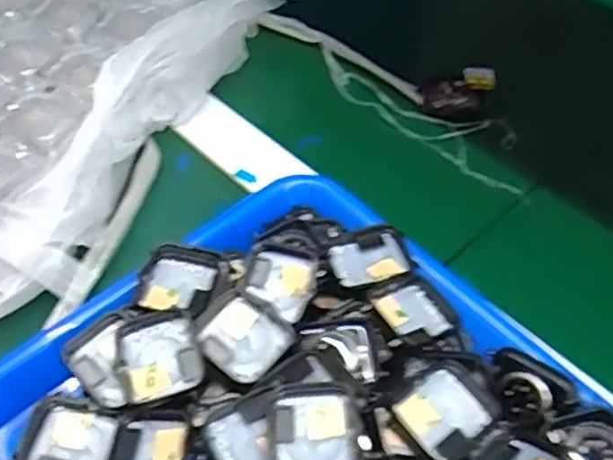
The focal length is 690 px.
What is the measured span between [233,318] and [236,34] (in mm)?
243

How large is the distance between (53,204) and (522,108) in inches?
13.82

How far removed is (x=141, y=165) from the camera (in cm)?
44.1

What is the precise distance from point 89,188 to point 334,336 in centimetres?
16.4

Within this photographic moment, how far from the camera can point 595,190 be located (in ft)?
1.754

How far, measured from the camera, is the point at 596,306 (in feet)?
1.418

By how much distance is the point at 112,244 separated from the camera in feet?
1.345

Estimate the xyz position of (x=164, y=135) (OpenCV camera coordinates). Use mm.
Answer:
(-96, -64, 467)

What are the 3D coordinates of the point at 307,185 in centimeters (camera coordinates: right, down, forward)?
(0.0, -2.6, 40.8)

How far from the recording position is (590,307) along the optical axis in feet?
1.419

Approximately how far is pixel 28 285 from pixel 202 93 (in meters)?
0.188

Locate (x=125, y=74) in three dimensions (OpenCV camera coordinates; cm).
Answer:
(-10.7, -9.2, 40.8)

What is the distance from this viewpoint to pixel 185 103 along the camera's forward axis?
47.8 centimetres

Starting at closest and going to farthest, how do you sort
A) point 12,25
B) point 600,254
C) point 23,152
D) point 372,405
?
point 372,405, point 23,152, point 600,254, point 12,25

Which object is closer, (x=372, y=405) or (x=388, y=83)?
(x=372, y=405)

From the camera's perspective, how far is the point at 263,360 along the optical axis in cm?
32.7

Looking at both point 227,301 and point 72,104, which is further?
point 72,104

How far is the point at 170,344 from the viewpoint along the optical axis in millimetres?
327

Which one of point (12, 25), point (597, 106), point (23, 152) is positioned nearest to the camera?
point (23, 152)

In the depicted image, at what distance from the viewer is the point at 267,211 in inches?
15.94

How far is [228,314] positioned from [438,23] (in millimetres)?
994

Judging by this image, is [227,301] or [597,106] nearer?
[227,301]

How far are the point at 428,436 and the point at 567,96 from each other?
32.8 cm
